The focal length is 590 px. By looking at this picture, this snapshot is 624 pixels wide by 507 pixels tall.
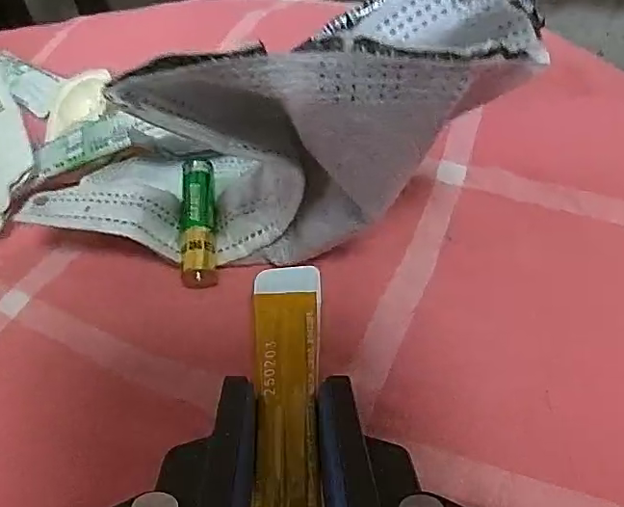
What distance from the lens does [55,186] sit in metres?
0.19

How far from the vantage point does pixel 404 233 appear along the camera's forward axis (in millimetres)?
169

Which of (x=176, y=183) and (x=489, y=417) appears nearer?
(x=489, y=417)

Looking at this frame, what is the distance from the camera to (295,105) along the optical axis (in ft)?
0.35

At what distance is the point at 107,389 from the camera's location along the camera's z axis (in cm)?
13.7

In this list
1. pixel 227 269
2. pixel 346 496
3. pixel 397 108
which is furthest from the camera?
pixel 227 269

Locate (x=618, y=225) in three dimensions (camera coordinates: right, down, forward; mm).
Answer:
(93, -8, 162)

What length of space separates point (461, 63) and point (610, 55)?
1.04 meters

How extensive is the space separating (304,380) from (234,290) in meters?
0.05

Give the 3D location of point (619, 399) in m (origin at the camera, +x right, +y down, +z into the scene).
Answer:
(0.072, 0.034, 0.123)

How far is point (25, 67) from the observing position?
9.92 inches

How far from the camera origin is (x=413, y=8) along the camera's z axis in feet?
0.35

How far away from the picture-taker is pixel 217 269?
165mm

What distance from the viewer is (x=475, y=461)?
0.382ft

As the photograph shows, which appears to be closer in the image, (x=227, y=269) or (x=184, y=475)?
(x=184, y=475)

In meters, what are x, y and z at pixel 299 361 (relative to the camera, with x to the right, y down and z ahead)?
(-0.002, 0.023, 0.126)

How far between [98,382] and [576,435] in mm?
114

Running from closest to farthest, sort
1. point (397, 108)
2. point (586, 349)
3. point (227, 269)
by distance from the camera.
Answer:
point (397, 108), point (586, 349), point (227, 269)

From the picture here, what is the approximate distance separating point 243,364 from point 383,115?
0.226ft

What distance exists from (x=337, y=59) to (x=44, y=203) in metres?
0.12

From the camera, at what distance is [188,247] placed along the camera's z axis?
0.16m

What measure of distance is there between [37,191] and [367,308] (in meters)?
0.12
